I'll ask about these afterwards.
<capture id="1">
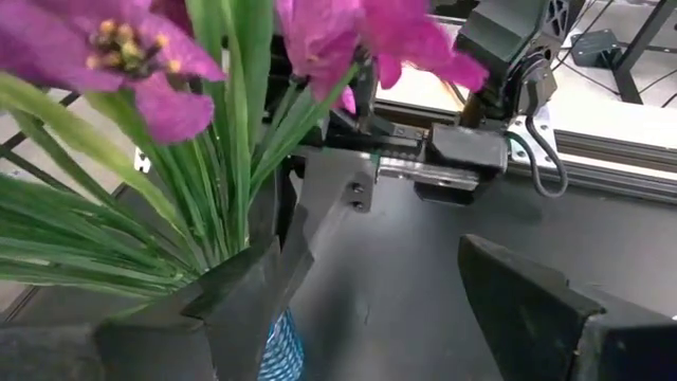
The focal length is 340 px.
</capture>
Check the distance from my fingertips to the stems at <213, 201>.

Approximately 0.061 metres.

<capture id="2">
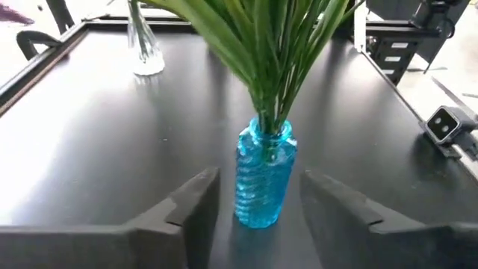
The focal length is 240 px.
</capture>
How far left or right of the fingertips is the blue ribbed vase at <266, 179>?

0.012 metres right.

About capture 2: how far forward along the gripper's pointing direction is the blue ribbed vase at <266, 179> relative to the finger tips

Approximately 0.089 metres.

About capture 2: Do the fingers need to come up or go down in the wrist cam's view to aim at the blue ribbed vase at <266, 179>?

Down.

